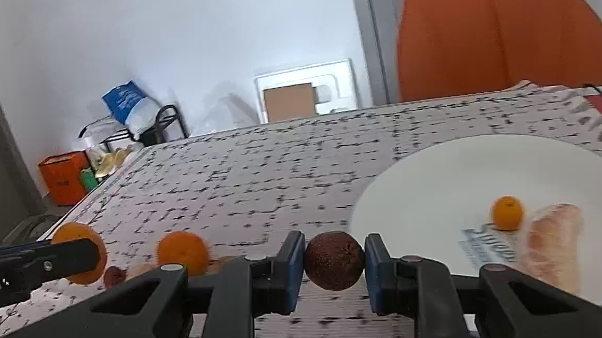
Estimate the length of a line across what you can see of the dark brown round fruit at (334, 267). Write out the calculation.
Physical size ≈ 2.0 cm
Edges: (334, 231), (334, 291)
Apparent size = 291 - 231 = 60 px
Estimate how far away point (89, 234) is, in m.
0.20
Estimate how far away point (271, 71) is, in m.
1.82
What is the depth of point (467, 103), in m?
0.49
